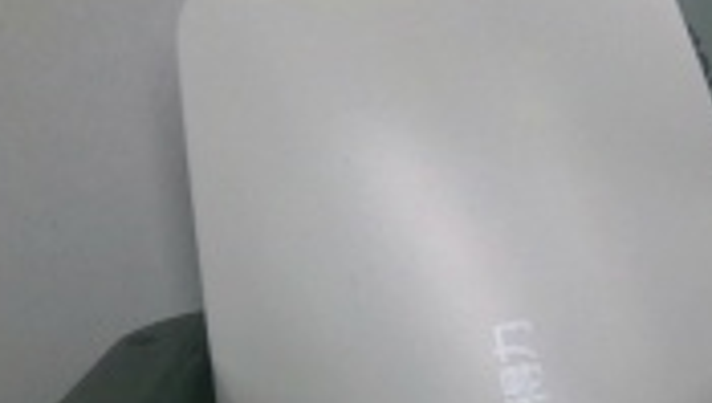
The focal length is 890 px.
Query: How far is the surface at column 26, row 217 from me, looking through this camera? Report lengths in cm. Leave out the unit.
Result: 12.3
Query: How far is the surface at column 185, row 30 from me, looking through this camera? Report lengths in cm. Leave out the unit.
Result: 10.8
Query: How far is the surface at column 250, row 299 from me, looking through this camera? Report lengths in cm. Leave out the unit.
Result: 8.1
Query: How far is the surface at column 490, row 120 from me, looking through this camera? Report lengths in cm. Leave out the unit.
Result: 9.6
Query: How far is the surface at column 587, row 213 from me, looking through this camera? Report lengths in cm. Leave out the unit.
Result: 8.3
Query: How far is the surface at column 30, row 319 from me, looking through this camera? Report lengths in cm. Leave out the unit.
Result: 11.8
